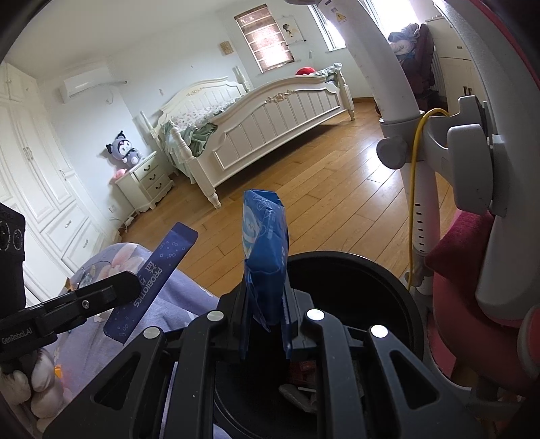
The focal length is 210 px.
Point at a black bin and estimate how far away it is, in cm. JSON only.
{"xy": [346, 285], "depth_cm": 28.5}
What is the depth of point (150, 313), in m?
0.178
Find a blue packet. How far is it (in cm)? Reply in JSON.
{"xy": [265, 235], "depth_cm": 9.0}
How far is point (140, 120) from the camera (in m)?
2.582
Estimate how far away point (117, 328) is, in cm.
9.7
